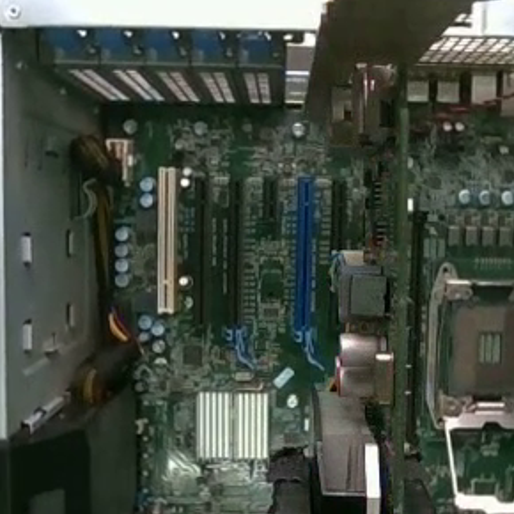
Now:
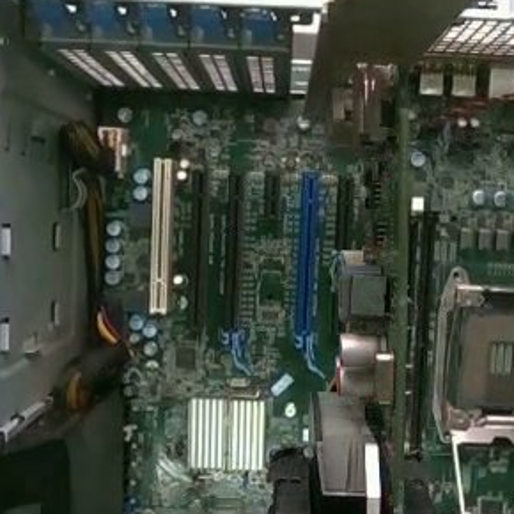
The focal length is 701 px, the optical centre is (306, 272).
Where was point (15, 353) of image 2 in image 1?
[36, 352]
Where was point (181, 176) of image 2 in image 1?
[184, 183]
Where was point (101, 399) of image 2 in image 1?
[114, 395]
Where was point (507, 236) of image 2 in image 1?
[493, 233]
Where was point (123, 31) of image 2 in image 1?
[129, 52]
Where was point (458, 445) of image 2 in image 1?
[450, 431]
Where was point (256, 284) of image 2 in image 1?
[257, 283]
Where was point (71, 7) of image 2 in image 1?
[82, 33]
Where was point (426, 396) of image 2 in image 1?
[420, 385]
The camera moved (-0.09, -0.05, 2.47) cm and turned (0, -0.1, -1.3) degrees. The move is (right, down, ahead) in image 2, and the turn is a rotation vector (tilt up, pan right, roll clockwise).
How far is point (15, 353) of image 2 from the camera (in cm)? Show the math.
In image 1: (36, 352)
Lens distortion: small
With the camera's turn undone = (36, 352) rotated by (0, 0.1, 1.3) degrees = (36, 346)
Parallax in x = 36 - 15 = 21 px
Pixels from centre = 36 - 306 = -270 px
Depth = (focal length * move right - pixels from centre * move ahead) / parallax = (701 * (-0.09) - (-270) * 2.47) / 21 = (-63.09 - (-666.9)) / 21 = 603.81 / 21 = 28.8 cm
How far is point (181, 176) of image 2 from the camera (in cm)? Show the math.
In image 1: (184, 183)
Lens distortion: small
With the camera's turn undone = (184, 183) rotated by (0, 0.1, 1.3) degrees = (187, 180)
Parallax in x = 187 - 181 = 6 px, too small to triangulate
Estimated depth ~ 38.9 cm
